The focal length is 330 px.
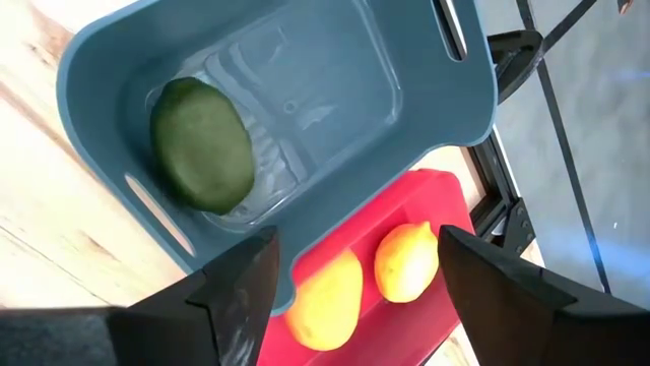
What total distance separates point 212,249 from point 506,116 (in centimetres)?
174.3

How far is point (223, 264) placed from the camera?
0.248 feet

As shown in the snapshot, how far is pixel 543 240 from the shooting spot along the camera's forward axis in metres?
2.010

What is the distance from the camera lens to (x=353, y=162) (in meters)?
0.251

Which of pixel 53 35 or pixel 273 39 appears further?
pixel 273 39

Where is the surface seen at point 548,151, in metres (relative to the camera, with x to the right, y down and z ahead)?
(1.241, -0.186, 1.862)

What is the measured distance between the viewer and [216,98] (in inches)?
6.65

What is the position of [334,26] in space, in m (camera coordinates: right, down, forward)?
(0.003, -0.110, 0.230)

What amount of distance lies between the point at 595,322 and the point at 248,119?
199 millimetres

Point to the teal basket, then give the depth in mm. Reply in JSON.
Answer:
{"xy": [427, 113], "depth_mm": 245}

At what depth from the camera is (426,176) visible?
223mm

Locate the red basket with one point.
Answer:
[406,204]

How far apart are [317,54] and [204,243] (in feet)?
0.472

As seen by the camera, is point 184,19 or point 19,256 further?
point 19,256

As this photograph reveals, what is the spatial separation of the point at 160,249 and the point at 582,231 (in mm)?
2753

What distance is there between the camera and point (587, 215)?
2223mm

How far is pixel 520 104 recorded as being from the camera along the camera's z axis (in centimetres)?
164.8

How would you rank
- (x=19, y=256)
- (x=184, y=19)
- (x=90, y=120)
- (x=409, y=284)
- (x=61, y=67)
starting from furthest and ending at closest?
(x=409, y=284), (x=19, y=256), (x=184, y=19), (x=90, y=120), (x=61, y=67)

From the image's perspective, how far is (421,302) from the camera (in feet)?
0.930
